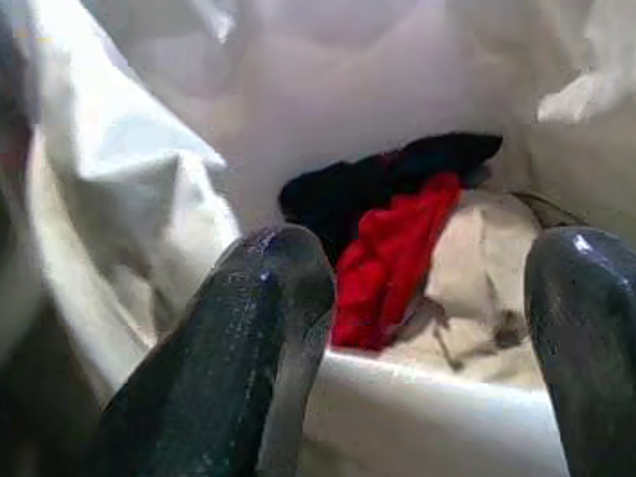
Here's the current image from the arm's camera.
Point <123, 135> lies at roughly 240 millimeters from the camera.
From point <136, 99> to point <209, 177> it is 51 millimeters.
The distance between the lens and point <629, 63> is 315 millimeters.
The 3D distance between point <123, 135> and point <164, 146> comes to 16 millimeters.
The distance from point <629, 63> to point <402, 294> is 197 millimeters.
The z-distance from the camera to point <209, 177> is 226 millimeters.
